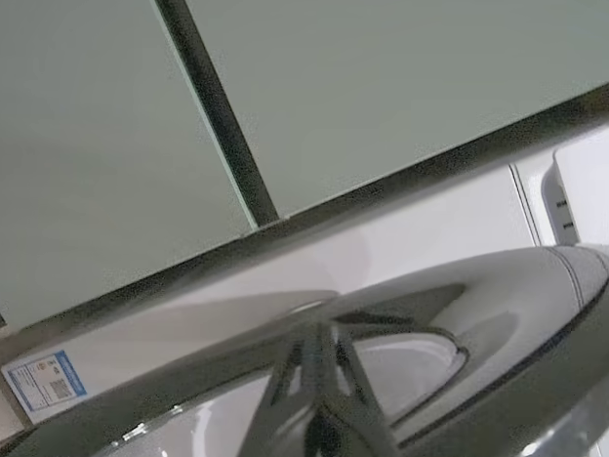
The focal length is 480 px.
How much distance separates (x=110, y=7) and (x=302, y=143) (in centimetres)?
22.4

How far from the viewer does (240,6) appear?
450mm

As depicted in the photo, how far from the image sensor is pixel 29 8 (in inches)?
19.40

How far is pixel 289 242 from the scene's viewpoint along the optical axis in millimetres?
488

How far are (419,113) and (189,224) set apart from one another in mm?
256

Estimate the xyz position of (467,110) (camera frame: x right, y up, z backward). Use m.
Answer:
(0.144, 0.104, -0.431)

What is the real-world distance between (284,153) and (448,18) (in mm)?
186

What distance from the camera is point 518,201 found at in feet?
1.454

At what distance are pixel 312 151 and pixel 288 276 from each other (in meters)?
0.125

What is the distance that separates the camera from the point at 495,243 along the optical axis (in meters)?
0.453

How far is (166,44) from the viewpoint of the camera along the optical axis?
473 mm

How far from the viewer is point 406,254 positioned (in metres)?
0.468

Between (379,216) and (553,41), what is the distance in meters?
0.210

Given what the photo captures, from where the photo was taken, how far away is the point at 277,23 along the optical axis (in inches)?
17.61

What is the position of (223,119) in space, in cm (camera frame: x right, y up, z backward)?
(-8.0, 10.7, -48.8)

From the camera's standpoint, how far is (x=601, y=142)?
1.406 feet

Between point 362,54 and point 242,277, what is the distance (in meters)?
0.240

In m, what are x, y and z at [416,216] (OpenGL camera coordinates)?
(0.106, 0.011, -0.458)
